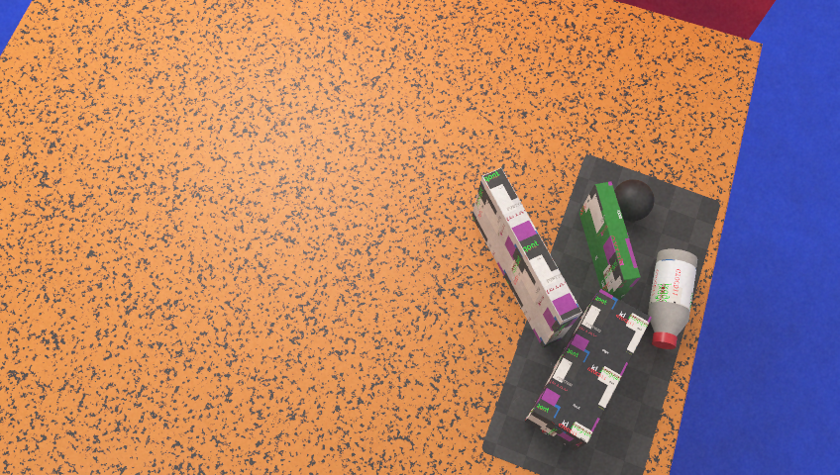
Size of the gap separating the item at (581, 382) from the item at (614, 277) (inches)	0.6 inches
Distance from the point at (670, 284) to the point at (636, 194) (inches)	5.0 inches
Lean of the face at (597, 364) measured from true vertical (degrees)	90 deg
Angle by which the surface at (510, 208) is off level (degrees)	0 deg
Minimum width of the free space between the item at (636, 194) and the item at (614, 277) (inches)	0.7 inches
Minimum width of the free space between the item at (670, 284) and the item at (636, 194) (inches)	2.0 inches
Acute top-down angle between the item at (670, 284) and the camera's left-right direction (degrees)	76 deg
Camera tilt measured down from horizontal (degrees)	70 deg
